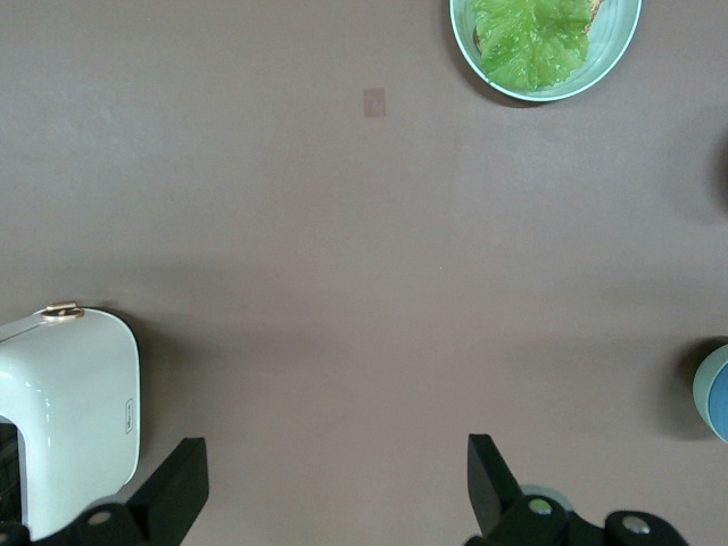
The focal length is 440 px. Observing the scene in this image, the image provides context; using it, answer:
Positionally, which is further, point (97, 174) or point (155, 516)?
point (97, 174)

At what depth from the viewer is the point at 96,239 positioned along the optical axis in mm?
509

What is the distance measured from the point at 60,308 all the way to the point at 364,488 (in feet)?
1.381

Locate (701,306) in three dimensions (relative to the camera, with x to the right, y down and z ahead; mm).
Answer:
(406, 35, 531)

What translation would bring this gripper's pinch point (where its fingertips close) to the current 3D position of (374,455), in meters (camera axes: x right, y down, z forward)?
(0.020, 0.165, 0.398)

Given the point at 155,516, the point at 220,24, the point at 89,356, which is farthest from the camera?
the point at 220,24

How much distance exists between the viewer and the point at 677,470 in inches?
22.46

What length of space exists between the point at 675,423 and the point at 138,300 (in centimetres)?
68.7

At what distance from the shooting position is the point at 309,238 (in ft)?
1.678

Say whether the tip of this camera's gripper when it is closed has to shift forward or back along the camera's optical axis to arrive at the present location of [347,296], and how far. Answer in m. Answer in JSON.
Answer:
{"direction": "forward", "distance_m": 0.360}

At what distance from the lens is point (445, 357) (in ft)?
1.770

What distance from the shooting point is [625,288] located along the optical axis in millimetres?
526

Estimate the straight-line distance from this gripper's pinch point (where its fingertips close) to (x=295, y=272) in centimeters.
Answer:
36.8

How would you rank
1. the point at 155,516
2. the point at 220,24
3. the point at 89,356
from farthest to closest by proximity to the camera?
the point at 220,24 > the point at 89,356 > the point at 155,516

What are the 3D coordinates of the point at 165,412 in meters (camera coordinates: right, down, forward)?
(-0.253, 0.168, 0.549)

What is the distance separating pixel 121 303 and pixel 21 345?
0.417 feet

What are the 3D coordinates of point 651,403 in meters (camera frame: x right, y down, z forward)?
(0.359, 0.159, 0.553)

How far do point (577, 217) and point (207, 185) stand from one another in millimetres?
427

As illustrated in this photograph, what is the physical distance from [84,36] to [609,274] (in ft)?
2.124

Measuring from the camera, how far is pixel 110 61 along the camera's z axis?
1.558 ft

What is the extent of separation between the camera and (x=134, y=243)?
511 mm

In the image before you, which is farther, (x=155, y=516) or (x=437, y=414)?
(x=437, y=414)

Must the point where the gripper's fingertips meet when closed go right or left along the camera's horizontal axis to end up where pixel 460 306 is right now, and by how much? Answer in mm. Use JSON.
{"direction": "right", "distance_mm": 121}

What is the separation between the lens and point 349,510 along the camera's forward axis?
577 millimetres

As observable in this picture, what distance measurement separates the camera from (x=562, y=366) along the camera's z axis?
54.3 centimetres

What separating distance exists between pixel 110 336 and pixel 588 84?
0.579m

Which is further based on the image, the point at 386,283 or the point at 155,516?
the point at 386,283
